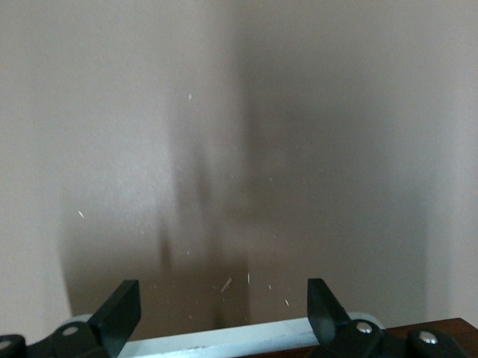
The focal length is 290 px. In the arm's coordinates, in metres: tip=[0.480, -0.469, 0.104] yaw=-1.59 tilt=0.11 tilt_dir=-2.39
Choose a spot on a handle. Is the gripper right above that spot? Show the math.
Handle: pixel (225, 338)
Going straight down, the gripper lands at: (221, 228)
Offset right in the image ≈ 0.000 m
Offset up in the image ≈ -0.015 m
Image right, in the arm's axes = (cos(yaw), sin(yaw)) = (cos(-1.59), sin(-1.59)) = (-0.019, -1.000)
Image up, in the arm's axes = (-sin(yaw), cos(yaw)) = (1.000, -0.019)
Move = offset right × image right + offset up × image up = 0.000 × (-0.019, -1.000) + (-0.015) × (1.000, -0.019) = (-0.015, 0.000) m
Target = tip + move = (0.480, -0.469) + (-0.015, 0.000) = (0.465, -0.469) m
Length of the move = √((-0.015)² + 0.000²) = 0.015 m
Lined up (within 0.02 m)? 0.015 < 0.02, so yes
